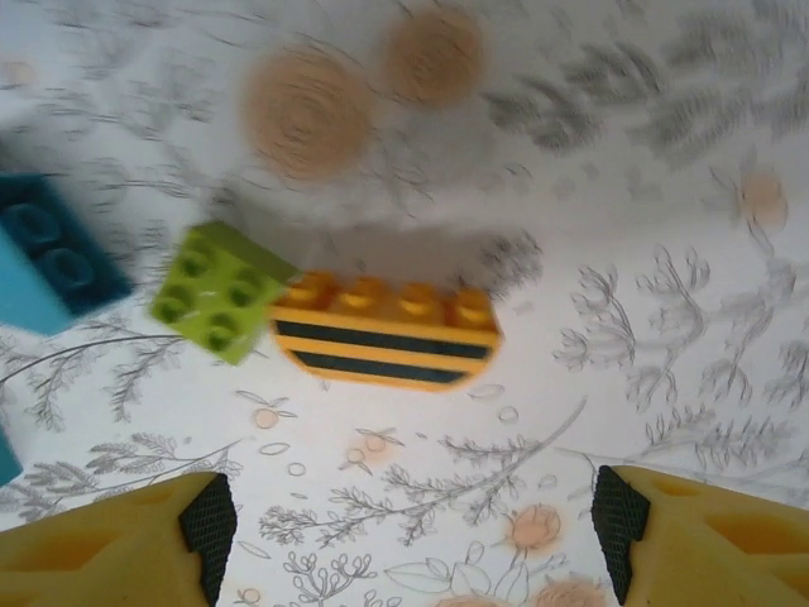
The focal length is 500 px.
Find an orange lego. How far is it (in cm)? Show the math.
Position in the image: (420, 338)
Edge pixels: (269, 319), (498, 345)
Size in the image = sqrt((498 - 269)^2 + (345 - 319)^2) = 230 px
Physical size ≈ 6.1 cm
Depth = focal length * physical size / size in the image = 500 * 6.1 / 230 = 13.3 cm
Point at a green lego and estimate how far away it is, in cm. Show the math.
Position in the image: (220, 285)
Edge pixels: (190, 339), (250, 240)
Size in the image = sqrt((250 - 190)^2 + (339 - 240)^2) = 116 px
Physical size ≈ 3.5 cm
Depth = focal length * physical size / size in the image = 500 * 3.5 / 116 = 15.1 cm
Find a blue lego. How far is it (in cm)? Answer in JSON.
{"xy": [60, 278], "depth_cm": 14.1}
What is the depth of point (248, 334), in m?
0.147
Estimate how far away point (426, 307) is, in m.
0.132
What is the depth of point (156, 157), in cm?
15.3
